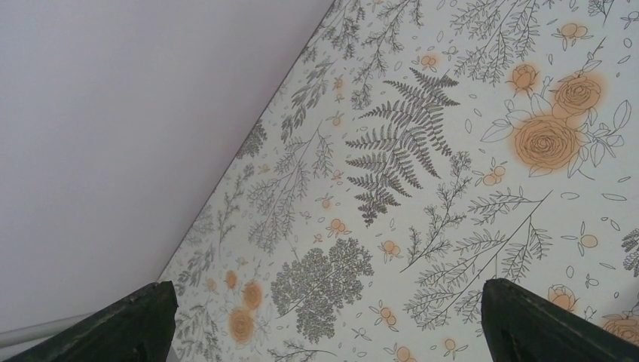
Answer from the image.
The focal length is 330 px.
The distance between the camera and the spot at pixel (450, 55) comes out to 0.295 m.
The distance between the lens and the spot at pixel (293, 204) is 0.367 m.
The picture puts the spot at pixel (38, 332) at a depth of 0.401 m.
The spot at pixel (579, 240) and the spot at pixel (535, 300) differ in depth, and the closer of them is the spot at pixel (535, 300).
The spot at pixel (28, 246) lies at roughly 0.327 m from the camera.
